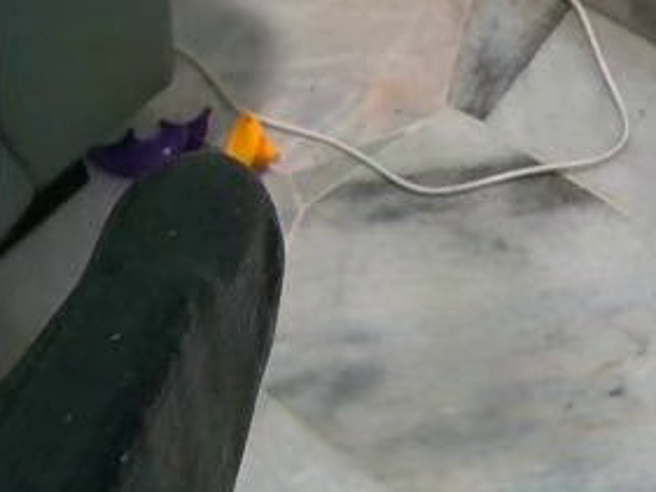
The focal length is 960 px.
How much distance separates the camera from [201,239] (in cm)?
8.3

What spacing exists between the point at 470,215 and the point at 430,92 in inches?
5.55

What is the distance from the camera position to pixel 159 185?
0.095 meters

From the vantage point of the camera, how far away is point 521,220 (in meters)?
0.835

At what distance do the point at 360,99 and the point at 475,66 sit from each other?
117 mm

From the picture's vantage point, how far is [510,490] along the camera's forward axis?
727 millimetres

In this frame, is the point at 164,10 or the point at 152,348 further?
the point at 164,10

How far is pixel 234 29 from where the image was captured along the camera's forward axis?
3.189 ft

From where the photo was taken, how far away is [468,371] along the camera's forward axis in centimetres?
77.7

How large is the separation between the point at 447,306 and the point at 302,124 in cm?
23.1

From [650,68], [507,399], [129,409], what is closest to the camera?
[129,409]

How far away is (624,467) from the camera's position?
0.725 m

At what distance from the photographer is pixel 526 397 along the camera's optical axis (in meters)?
0.761

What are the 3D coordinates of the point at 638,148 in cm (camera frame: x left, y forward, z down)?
(-28.9, 85.6, -9.1)

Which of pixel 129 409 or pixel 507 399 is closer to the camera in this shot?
pixel 129 409

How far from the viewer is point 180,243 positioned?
0.082m

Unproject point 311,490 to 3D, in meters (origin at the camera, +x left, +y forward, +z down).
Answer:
(0.010, 0.745, 0.186)

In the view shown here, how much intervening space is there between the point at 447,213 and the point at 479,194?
3.5 cm

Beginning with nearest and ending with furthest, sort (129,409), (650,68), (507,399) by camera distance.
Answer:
(129,409)
(507,399)
(650,68)

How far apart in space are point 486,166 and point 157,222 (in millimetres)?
798

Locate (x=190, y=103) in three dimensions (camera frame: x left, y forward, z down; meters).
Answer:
(0.129, 0.932, -0.137)

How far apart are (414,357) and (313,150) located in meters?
0.225

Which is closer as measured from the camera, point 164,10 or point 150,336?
point 150,336
